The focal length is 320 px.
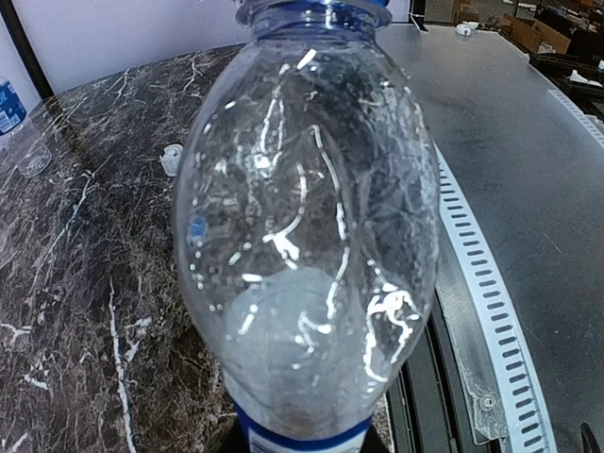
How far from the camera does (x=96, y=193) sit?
1.200ft

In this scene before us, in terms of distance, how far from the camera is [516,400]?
0.183 metres

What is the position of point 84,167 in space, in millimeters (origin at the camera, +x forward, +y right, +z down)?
(406, -310, -88)

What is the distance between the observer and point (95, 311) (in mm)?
263

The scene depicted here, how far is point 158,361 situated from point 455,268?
265 mm

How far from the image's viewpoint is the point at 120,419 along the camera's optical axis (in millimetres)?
202

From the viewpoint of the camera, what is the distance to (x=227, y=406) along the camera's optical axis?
78 mm

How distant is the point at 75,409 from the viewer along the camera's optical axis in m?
0.205

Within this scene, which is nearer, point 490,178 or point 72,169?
point 490,178

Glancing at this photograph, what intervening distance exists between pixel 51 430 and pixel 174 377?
0.140m

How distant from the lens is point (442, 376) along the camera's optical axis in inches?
8.19

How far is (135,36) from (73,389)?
77.1 centimetres

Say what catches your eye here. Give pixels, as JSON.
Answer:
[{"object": "bottle", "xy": [312, 236]}]

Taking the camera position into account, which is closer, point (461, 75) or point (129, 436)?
point (129, 436)

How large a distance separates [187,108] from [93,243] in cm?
26.0

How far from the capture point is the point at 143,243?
308mm

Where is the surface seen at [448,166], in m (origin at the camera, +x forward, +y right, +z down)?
(0.337, 0.176, -0.069)

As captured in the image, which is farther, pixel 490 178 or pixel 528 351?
pixel 490 178
